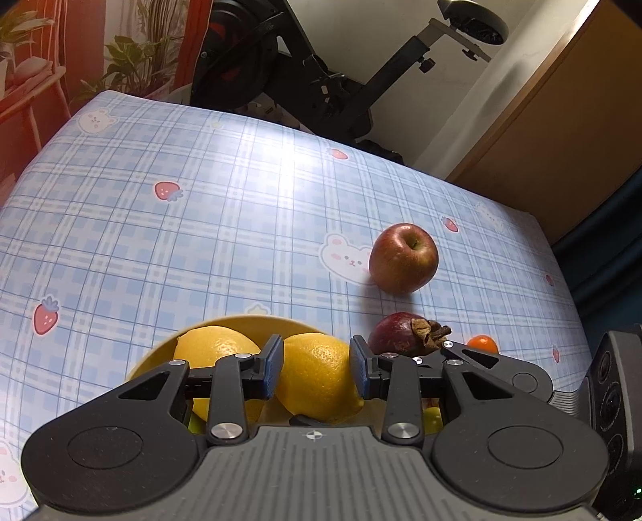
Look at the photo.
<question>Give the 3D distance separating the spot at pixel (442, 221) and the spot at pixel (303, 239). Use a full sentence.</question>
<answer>The direct distance between the spot at pixel (442, 221) and the spot at pixel (303, 239) works out to 211 mm.</answer>
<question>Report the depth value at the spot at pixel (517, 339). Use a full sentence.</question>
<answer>Looking through the camera, the spot at pixel (517, 339) is about 321 mm away.</answer>
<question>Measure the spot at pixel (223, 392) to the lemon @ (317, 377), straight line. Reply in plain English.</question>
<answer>Straight-line distance, the spot at pixel (223, 392) to the lemon @ (317, 377): 71 mm.</answer>
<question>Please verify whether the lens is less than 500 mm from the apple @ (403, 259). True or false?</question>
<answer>true</answer>
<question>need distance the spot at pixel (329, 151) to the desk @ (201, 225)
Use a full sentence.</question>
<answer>The Euclidean distance from the spot at pixel (329, 151) to the desk @ (201, 225) measures 205 mm.</answer>
